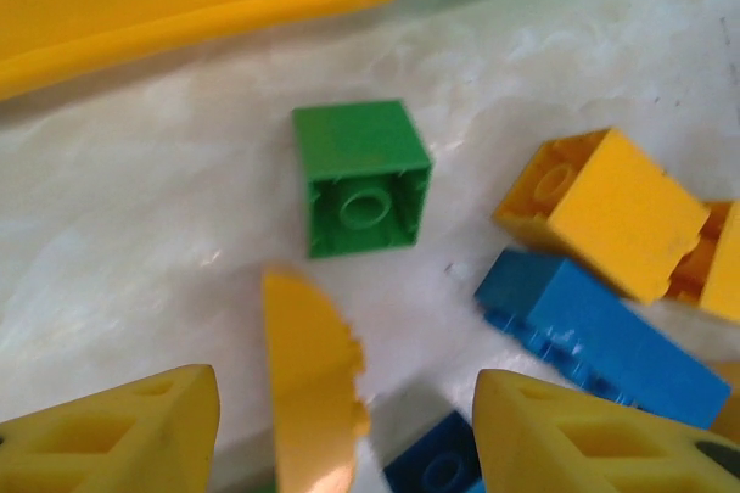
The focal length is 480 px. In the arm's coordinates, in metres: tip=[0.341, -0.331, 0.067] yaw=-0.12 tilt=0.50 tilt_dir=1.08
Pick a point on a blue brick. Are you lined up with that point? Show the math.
Blue brick: at (600, 335)
Spot straight below the gripper: (329, 362)
Offset right in the picture ≈ 0.071 m
Offset up in the picture ≈ 0.005 m
Picture right, in the arm's axes = (cos(yaw), sin(yaw)) = (cos(-0.12), sin(-0.12)) = (0.993, -0.120)
Picture up, in the arm's axes = (-sin(yaw), cos(yaw)) = (0.120, 0.993)
Move = offset right × picture right + offset up × picture up = 0.071 × (0.993, -0.120) + 0.005 × (0.120, 0.993) = (0.071, -0.004) m
Target = tip + move = (0.341, -0.331) + (0.071, -0.004) = (0.412, -0.335) m
Distance to move = √(0.071² + (-0.004)²) = 0.071 m
Lined up (within 0.02 m)? 0.071 ≥ 0.02, so no
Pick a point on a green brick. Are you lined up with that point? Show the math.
Green brick: at (363, 177)
Spot straight below the gripper: (329, 362)
Offset right in the picture ≈ 0.009 m
Offset up in the picture ≈ 0.044 m
Picture right, in the arm's axes = (cos(yaw), sin(yaw)) = (cos(-0.12), sin(-0.12)) = (0.993, -0.120)
Picture up, in the arm's axes = (-sin(yaw), cos(yaw)) = (0.120, 0.993)
Move = offset right × picture right + offset up × picture up = 0.009 × (0.993, -0.120) + 0.044 × (0.120, 0.993) = (0.014, 0.043) m
Target = tip + move = (0.341, -0.331) + (0.014, 0.043) = (0.355, -0.288) m
Distance to move = √(0.014² + 0.043²) = 0.045 m
Lined up (within 0.02 m)? 0.045 ≥ 0.02, so no
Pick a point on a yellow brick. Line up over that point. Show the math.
Yellow brick: at (606, 213)
Spot straight below the gripper: (329, 362)
Offset right in the picture ≈ 0.072 m
Offset up in the picture ≈ 0.036 m
Picture right, in the arm's axes = (cos(yaw), sin(yaw)) = (cos(-0.12), sin(-0.12)) = (0.993, -0.120)
Picture up, in the arm's axes = (-sin(yaw), cos(yaw)) = (0.120, 0.993)
Move = offset right × picture right + offset up × picture up = 0.072 × (0.993, -0.120) + 0.036 × (0.120, 0.993) = (0.076, 0.027) m
Target = tip + move = (0.341, -0.331) + (0.076, 0.027) = (0.417, -0.304) m
Distance to move = √(0.076² + 0.027²) = 0.081 m
Already lined up (within 0.02 m)? 0.081 ≥ 0.02, so no
